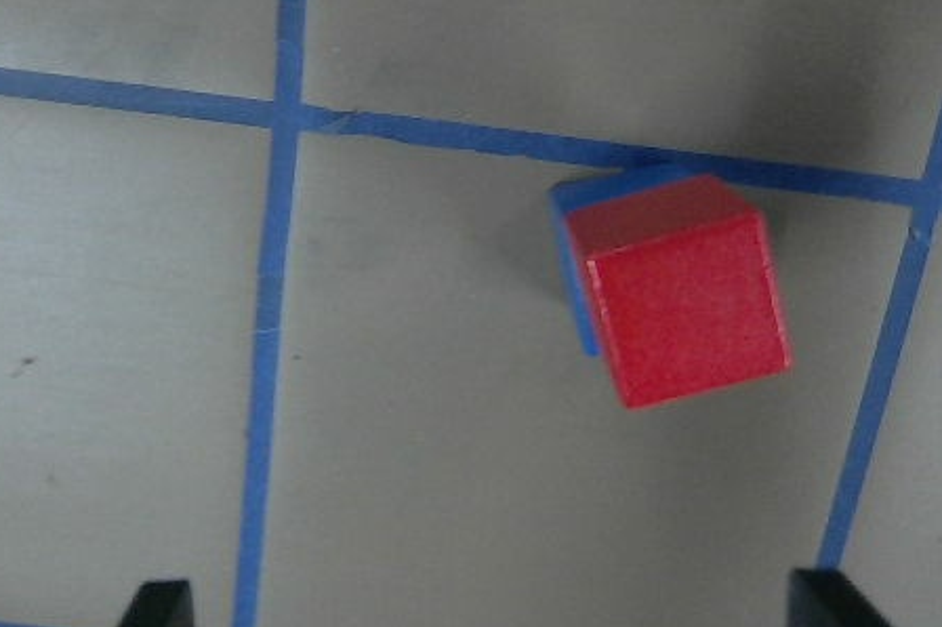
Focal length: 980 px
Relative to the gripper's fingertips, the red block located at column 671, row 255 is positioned 5.9 cm right, 4.2 cm up and 11.4 cm forward.
